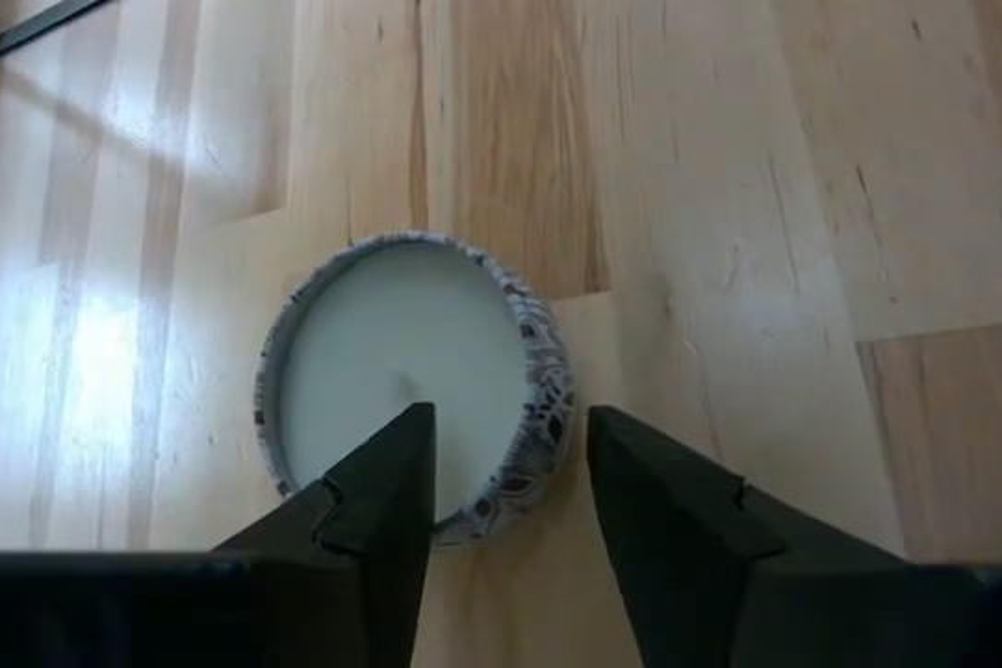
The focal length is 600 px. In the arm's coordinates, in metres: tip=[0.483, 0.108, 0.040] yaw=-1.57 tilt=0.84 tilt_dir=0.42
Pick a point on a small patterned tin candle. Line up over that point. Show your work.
Small patterned tin candle: pixel (420, 379)
Where the gripper would land: (518, 445)
Error right in the picture ≈ -0.015 m
Error up in the picture ≈ 0.012 m
Picture right, in the arm's axes = (cos(yaw), sin(yaw)) = (cos(-1.57), sin(-1.57)) = (0.001, -1.000)
Picture up, in the arm's axes = (-sin(yaw), cos(yaw)) = (1.000, 0.001)
Move = error right · picture right + error up · picture up = -0.015 · (0.001, -1.000) + 0.012 · (1.000, 0.001) = (0.012, 0.015) m
Goal = tip + move = (0.483, 0.108) + (0.012, 0.015) = (0.495, 0.123) m
Length of the move = √(0.012² + 0.015²) = 0.019 m
Lined up to begin with (within 0.02 m)? 0.019 < 0.02, so yes
